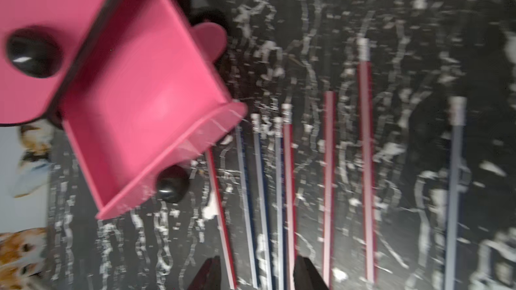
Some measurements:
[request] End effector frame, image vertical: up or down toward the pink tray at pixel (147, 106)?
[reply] up
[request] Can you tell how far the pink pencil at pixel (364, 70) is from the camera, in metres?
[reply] 0.189
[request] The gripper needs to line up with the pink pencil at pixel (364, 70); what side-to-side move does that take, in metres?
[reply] 0.090 to the right
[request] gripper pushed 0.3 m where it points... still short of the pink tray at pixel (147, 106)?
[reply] no
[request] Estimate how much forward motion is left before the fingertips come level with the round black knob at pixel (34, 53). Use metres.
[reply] 0.093
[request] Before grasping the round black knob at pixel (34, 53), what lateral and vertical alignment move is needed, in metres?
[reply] 0.151 to the left, 0.072 up
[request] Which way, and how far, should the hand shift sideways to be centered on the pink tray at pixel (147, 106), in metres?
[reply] 0.113 to the left
